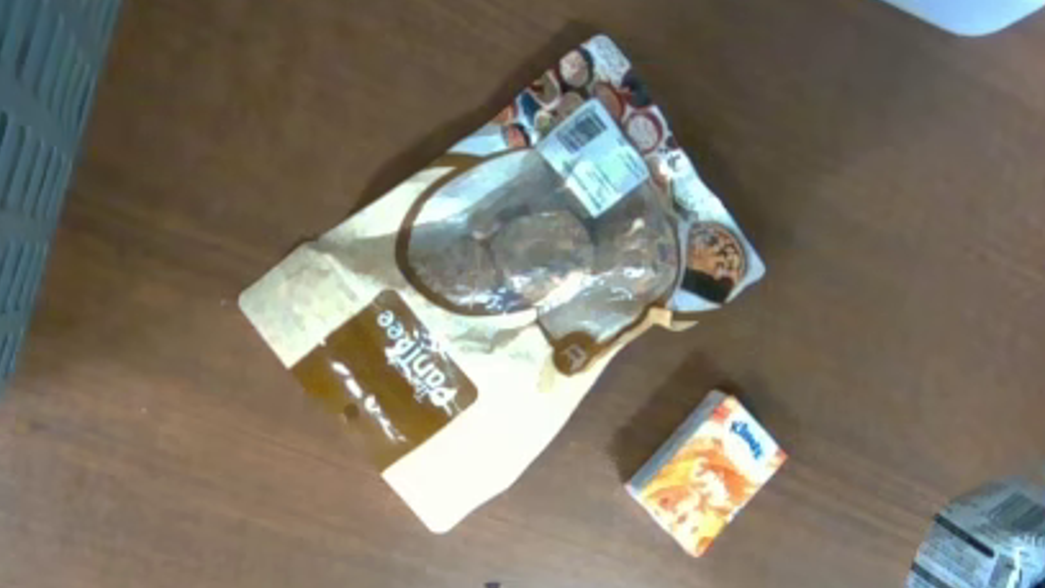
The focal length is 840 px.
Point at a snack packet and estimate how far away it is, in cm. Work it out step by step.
Location: (448, 319)
Edge pixels: (338, 415), (687, 157)
Apparent span = √((687 − 338)² + (415 − 157)²) = 434 px
True span ≈ 22.2 cm
Distance from the camera = focal length × true span / apparent span = 840 × 22.2 / 434 = 43.0 cm
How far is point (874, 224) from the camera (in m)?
0.480
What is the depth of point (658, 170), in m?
0.429
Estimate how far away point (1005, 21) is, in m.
0.457
